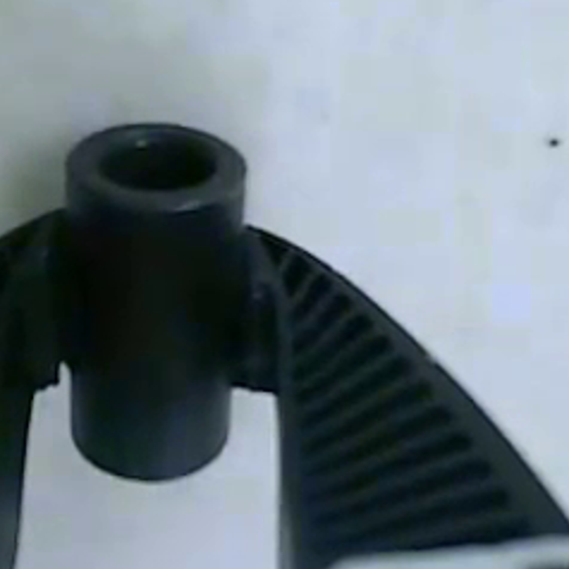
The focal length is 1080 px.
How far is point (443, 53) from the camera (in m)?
0.125
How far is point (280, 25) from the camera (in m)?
0.123
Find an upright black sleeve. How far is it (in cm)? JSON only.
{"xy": [156, 288], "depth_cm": 11.5}
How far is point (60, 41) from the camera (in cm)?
12.3
